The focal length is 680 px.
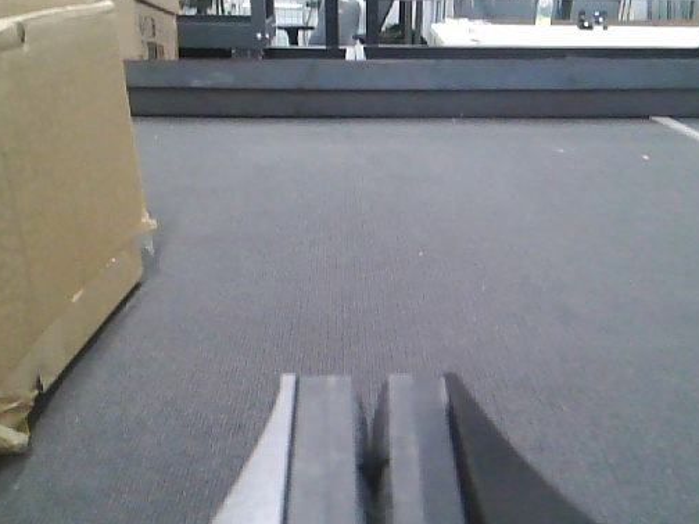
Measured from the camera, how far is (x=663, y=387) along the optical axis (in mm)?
378

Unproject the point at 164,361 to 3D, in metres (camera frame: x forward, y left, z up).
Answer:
(0.406, 0.108, -0.058)

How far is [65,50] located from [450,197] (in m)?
0.383

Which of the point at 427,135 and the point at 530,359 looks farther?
the point at 427,135

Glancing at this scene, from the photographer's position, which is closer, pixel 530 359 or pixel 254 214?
pixel 530 359

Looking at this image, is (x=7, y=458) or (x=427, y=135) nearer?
(x=7, y=458)

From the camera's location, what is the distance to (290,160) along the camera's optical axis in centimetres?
75.9

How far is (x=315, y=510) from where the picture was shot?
8.2 centimetres

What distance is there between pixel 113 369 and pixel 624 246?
0.393 m

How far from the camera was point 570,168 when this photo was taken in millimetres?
726

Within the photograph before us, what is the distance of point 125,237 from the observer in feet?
1.490

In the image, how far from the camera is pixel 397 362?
1.319 ft

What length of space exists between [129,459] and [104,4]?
0.863 ft

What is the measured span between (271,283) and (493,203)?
248mm

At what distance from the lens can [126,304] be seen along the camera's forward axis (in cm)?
46.9

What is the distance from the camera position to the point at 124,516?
0.992 ft

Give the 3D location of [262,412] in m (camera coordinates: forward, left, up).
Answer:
(0.365, 0.045, -0.079)

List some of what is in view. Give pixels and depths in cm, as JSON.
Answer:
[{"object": "carton", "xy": [18, 204], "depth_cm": 32.5}]
